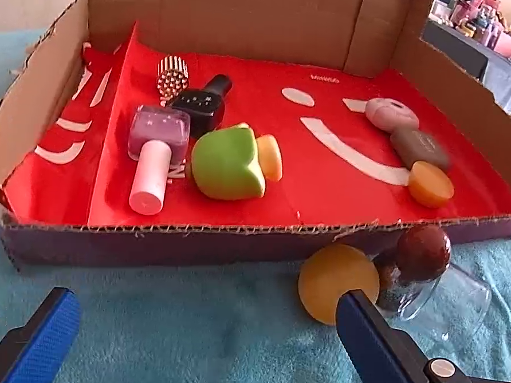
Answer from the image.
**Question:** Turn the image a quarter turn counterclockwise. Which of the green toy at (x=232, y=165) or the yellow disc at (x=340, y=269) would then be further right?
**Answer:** the yellow disc

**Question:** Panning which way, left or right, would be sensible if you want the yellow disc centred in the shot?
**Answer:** right

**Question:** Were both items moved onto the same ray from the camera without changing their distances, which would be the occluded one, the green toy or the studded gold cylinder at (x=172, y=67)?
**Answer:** the studded gold cylinder

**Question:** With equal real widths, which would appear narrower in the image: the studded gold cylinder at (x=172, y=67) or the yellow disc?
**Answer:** the studded gold cylinder

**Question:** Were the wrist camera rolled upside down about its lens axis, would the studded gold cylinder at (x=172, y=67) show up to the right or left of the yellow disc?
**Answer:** right

